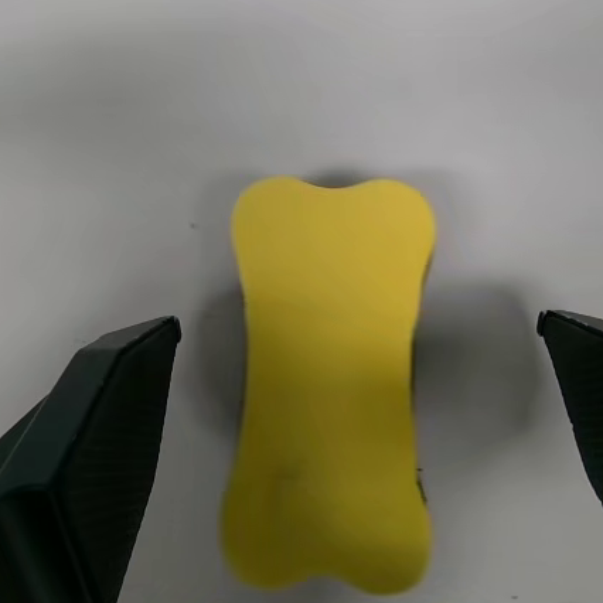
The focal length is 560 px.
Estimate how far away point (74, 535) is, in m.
0.063
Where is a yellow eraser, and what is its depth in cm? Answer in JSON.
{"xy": [324, 500], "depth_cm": 9.1}
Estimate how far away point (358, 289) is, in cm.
9.9
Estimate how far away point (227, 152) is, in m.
0.122
